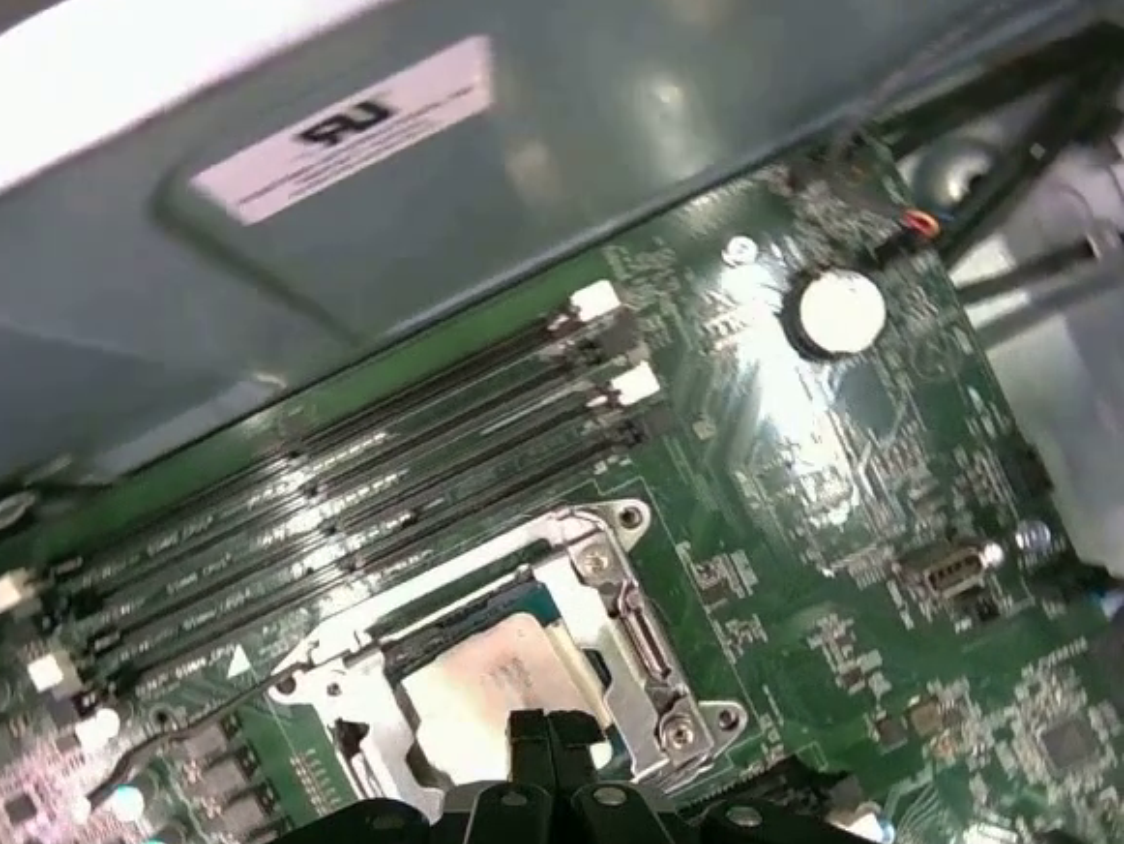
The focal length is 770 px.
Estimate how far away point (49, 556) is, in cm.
18.4
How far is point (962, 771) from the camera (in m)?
0.190
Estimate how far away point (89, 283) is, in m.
0.083
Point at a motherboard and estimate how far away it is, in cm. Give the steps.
Pixel: (705, 492)
Edges: (19, 533), (1062, 532)
Apparent size = √((1062 - 19)² + (533 - 532)²) = 1043 px
True size ≈ 25.9 cm
Distance = focal length × true size / apparent size = 770 × 25.9 / 1043 = 19.1 cm
